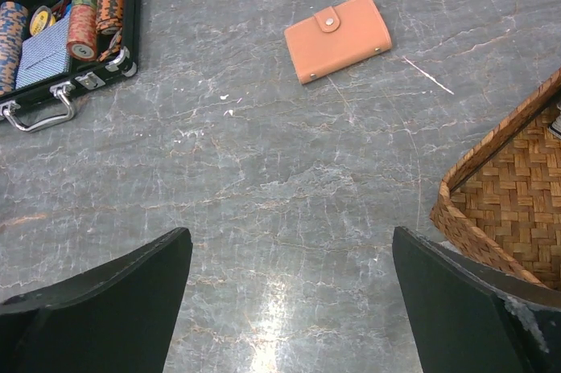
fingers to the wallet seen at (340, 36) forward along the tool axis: 11 inches.
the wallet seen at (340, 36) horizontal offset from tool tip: Right 2 inches.
